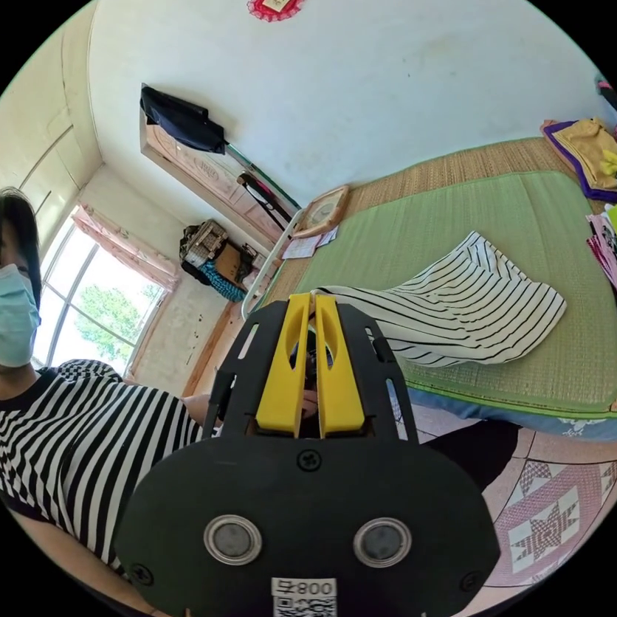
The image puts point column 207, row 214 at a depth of 217.9 cm.
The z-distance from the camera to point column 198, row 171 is 161.2 cm.
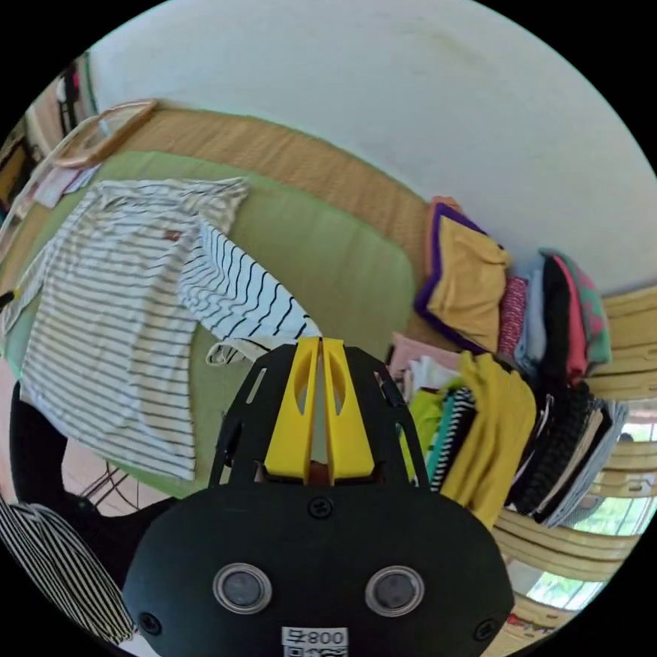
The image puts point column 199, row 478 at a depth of 27.7 cm.
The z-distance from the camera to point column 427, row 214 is 50.9 cm.
